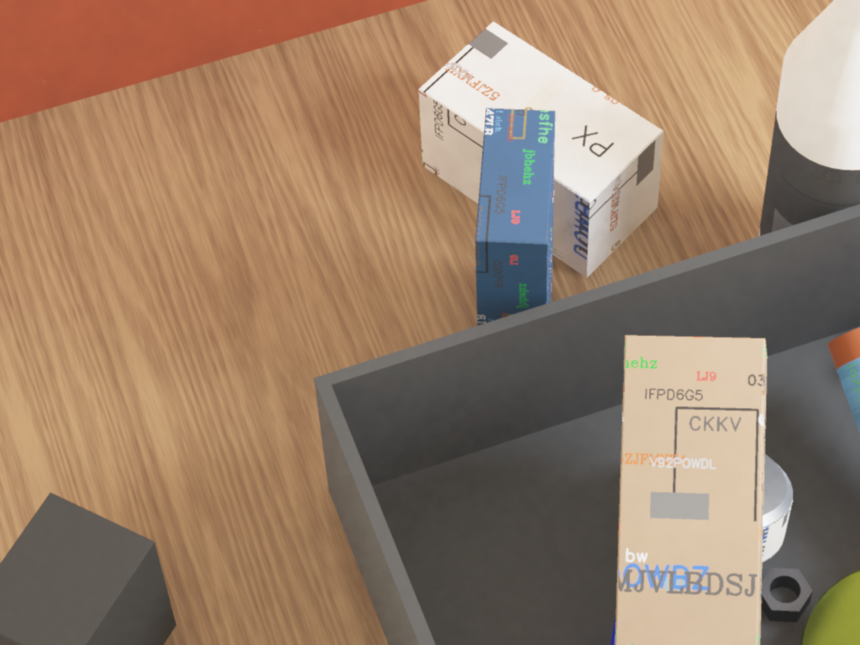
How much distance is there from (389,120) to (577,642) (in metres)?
0.379

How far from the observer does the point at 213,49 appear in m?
1.551

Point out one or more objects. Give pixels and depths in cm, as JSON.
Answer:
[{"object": "box", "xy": [588, 141], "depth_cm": 142.0}]

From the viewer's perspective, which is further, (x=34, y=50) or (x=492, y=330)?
(x=34, y=50)

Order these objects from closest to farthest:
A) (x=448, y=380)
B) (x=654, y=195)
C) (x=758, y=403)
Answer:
1. (x=758, y=403)
2. (x=448, y=380)
3. (x=654, y=195)

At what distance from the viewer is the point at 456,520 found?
1.368 metres

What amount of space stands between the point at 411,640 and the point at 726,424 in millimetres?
191

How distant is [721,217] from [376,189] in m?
0.211

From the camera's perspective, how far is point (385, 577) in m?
1.250

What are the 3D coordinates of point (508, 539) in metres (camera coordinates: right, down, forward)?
(0.044, 0.121, 1.360)

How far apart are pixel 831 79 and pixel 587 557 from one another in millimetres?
295

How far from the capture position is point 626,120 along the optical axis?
1427mm

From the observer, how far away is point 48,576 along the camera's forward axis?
4.100ft

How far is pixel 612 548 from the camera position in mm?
1355

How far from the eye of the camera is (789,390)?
1408mm

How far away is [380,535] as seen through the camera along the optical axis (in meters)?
1.231

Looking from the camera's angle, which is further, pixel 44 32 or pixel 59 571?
pixel 44 32

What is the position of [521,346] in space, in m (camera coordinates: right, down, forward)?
(0.050, 0.013, 1.318)
